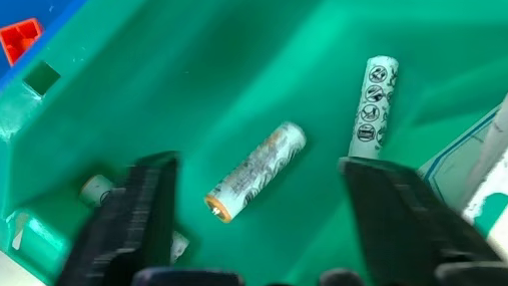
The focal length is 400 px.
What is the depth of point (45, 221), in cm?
12.5
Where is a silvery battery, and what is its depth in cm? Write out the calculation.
Pixel: (371, 122)
Edge pixels: (359, 104), (388, 110)
Span in pixels = sqrt((388 - 359)^2 + (110 - 104)^2) = 30 px
Physical span ≈ 1.4 cm
Distance = focal length * physical span / span in pixels = 400 * 1.4 / 30 = 18.7 cm
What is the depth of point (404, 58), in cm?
18.6
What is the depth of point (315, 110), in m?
0.194
